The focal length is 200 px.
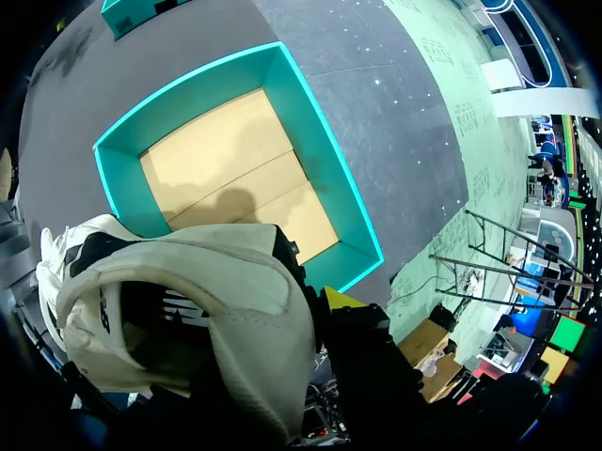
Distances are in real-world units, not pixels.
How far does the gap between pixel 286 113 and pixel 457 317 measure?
3.55 metres

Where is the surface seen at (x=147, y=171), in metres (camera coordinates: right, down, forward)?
(-0.292, -0.084, 0.277)

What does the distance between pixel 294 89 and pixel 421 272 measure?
6.363 ft

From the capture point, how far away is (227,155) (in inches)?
12.69

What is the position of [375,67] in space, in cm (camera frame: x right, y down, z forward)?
(20.3, -43.0, 42.7)

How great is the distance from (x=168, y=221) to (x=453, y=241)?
7.983ft

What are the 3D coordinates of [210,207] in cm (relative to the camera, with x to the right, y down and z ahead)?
(-17.0, -1.7, 32.8)

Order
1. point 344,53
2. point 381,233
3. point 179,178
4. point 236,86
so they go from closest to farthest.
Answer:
point 236,86, point 179,178, point 344,53, point 381,233

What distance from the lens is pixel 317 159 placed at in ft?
0.98

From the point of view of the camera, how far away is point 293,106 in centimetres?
26.5

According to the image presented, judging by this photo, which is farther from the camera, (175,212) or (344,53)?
(344,53)

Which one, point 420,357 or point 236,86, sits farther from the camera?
point 420,357

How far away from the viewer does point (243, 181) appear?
340 millimetres

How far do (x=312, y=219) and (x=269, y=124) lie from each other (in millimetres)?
199

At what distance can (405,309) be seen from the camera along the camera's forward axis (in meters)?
1.65

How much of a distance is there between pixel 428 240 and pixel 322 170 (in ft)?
5.52

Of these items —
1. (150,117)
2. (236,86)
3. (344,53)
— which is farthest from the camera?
(344,53)

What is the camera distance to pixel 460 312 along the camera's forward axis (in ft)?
7.12

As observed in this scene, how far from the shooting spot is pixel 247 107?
0.32 metres

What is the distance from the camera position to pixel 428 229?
150.2 centimetres

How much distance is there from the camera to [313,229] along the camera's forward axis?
1.287ft

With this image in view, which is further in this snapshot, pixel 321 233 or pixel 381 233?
pixel 381 233

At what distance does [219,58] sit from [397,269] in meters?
1.73
